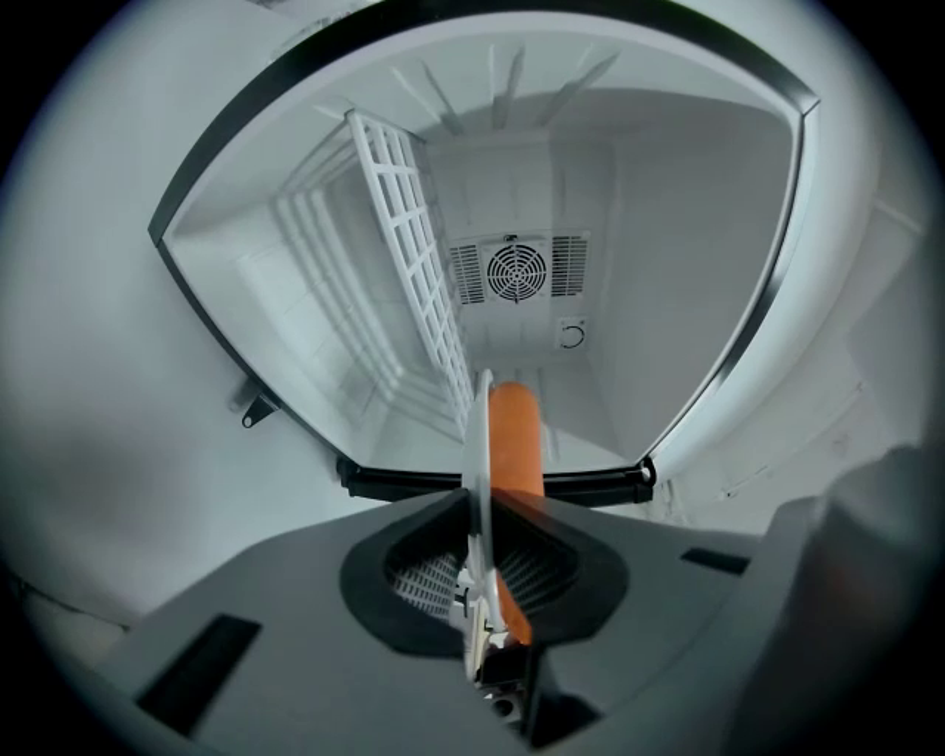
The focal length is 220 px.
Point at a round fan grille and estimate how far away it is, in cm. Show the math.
Location: (514, 272)
Opposite edges: (495, 293), (537, 251)
Apparent size = √((537 − 495)² + (293 − 251)²) = 59 px
Real size ≈ 8.8 cm
Depth = focal length × real size ÷ apparent size = 220 × 8.8 ÷ 59 = 32.8 cm
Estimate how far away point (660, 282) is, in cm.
18.4
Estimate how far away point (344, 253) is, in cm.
28.5
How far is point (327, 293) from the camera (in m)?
0.270
